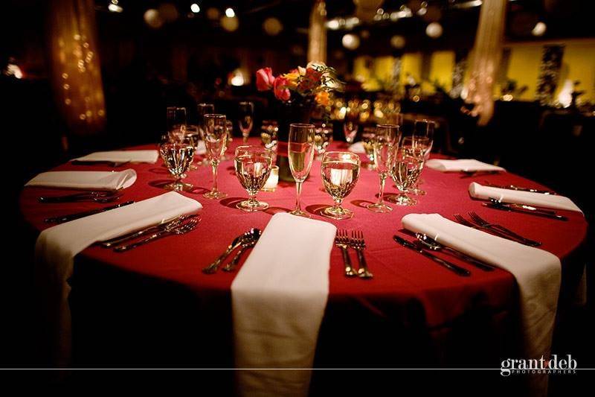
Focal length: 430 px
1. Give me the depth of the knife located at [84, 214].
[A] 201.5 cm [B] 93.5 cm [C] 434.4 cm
[B]
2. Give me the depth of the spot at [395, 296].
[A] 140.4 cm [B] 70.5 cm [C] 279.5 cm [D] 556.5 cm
[B]
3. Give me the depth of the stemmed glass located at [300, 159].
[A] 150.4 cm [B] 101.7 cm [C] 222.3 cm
[B]
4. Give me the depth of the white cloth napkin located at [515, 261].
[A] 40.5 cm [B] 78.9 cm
[B]
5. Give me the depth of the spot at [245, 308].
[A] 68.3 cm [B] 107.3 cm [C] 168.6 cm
[A]
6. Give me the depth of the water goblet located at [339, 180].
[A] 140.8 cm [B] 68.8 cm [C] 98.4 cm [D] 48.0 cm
[C]
